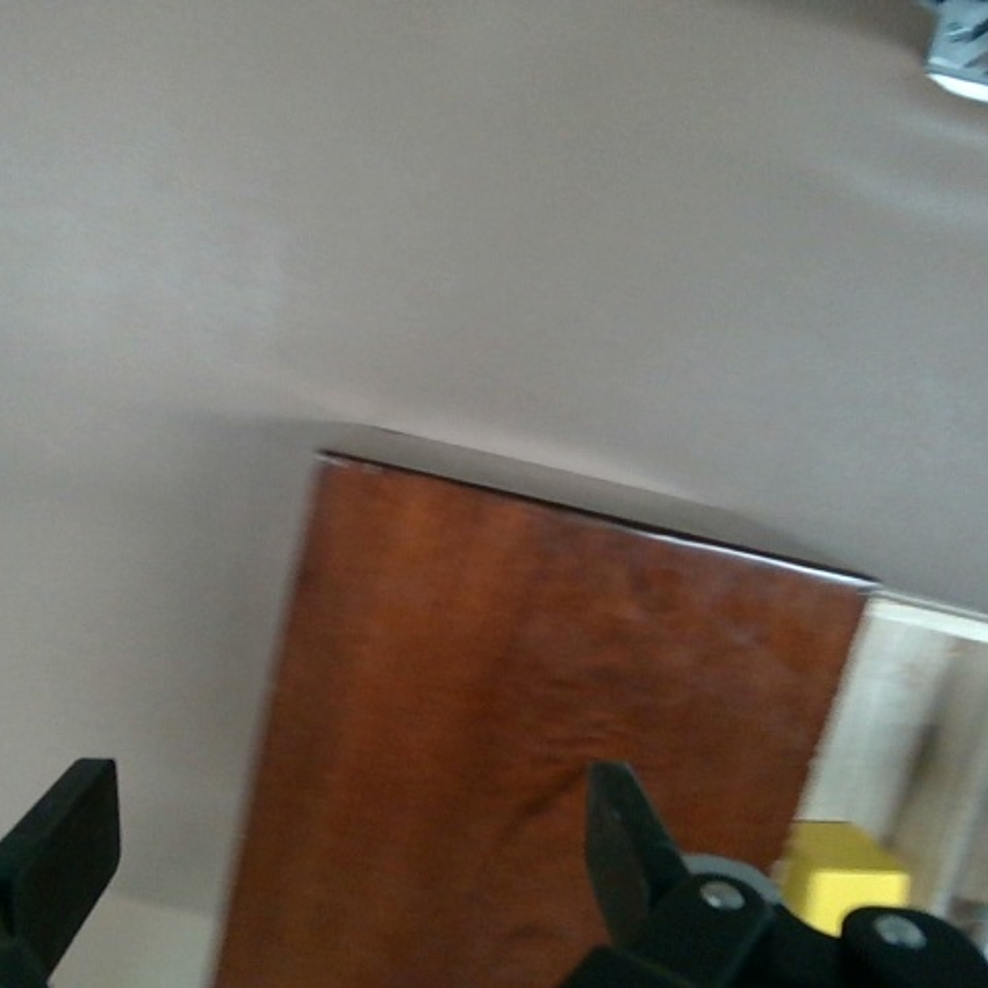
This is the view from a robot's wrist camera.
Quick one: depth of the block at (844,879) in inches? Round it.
17 in, roughly.

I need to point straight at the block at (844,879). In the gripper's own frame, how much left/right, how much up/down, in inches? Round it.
It's 10 in right and 6 in down.

